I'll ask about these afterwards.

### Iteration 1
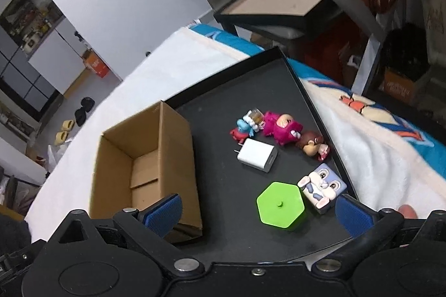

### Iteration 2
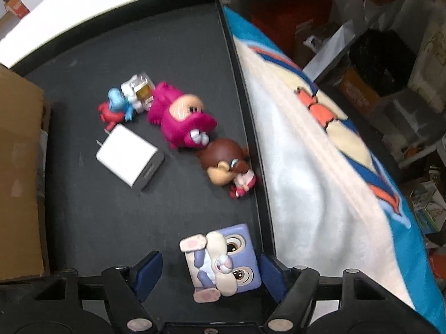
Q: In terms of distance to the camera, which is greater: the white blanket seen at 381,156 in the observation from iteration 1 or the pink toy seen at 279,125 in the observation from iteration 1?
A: The pink toy
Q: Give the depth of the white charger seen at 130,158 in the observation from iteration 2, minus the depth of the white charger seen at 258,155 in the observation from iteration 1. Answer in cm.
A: -16.5 cm
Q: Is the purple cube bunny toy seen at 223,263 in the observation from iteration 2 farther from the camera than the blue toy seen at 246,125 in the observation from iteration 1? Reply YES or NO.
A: NO
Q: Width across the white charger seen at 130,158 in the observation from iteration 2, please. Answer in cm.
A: 3.6 cm
